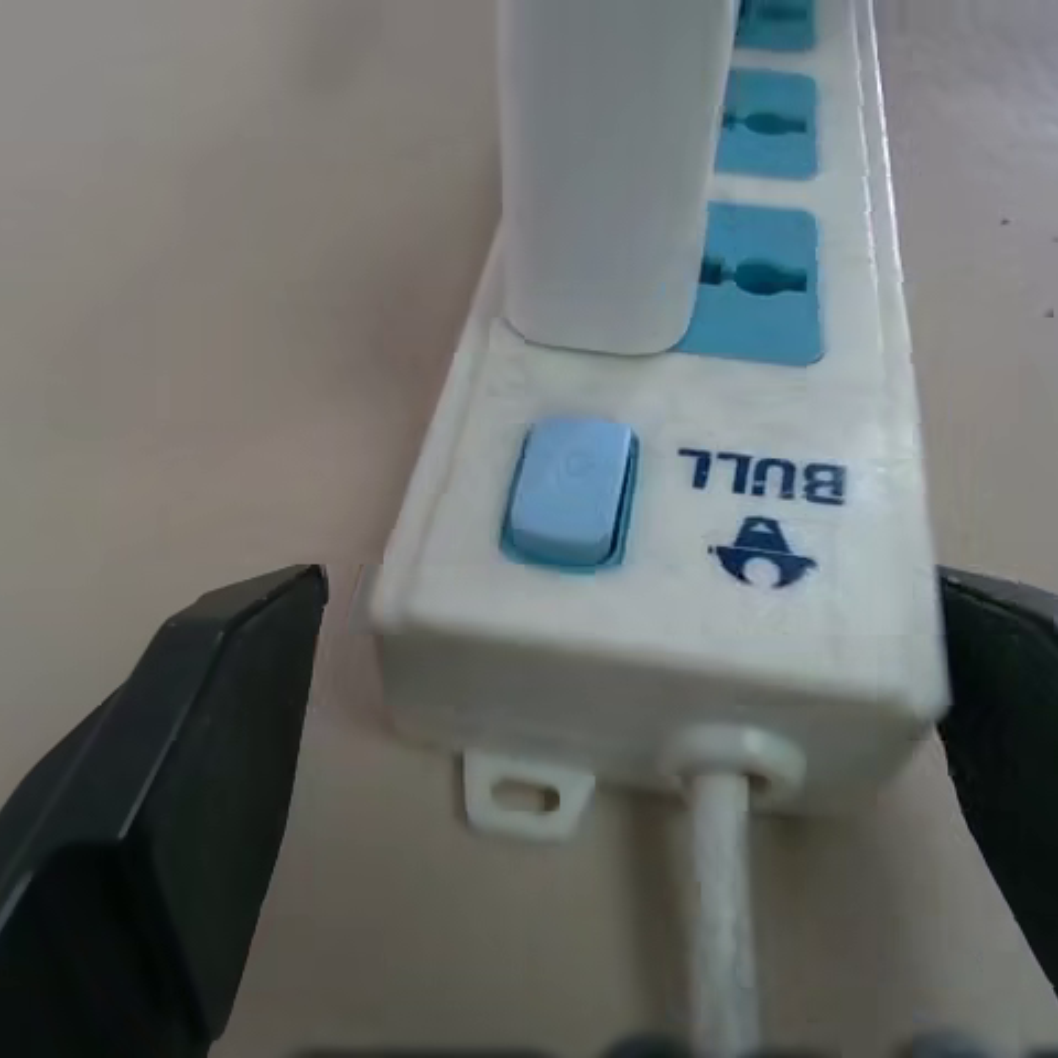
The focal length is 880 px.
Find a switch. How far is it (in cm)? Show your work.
Location: (565, 519)
Edges: (516, 482), (627, 500)
Size in pixels = sqrt((627 - 516)**2 + (500 - 482)**2) = 112 px
Physical size ~ 1.2 cm
Distance from the camera = focal length * physical size / size in pixels = 880 * 1.2 / 112 = 9.4 cm
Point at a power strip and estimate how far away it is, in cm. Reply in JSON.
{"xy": [748, 622], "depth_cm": 8.4}
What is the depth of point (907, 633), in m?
0.08
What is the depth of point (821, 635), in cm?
8.3
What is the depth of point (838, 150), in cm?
13.4
